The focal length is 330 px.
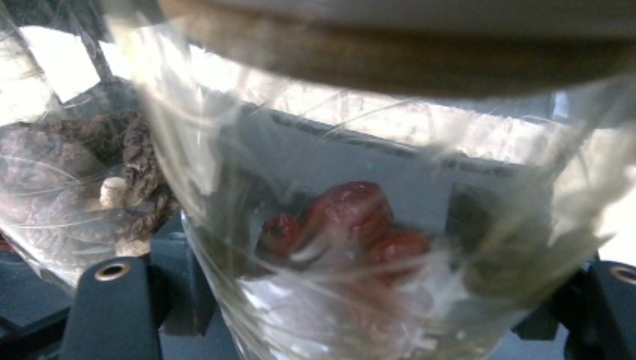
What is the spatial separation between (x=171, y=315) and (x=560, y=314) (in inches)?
3.33

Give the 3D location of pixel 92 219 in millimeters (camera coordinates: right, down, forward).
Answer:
(-71, 12, 102)

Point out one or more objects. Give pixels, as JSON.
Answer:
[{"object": "wooden lid", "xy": [407, 62]}]

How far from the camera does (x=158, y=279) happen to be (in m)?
0.068

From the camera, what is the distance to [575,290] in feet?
0.216

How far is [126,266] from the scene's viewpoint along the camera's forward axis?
63 mm

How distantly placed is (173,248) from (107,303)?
17mm

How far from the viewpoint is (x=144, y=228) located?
103 millimetres

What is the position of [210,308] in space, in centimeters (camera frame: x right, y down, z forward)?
(-2.5, 3.0, 7.6)

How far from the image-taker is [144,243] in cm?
9.6

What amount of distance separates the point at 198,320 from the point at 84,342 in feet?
0.089

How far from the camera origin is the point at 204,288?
0.073 metres

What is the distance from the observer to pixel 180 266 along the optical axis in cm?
6.9

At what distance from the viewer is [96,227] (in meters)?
0.103
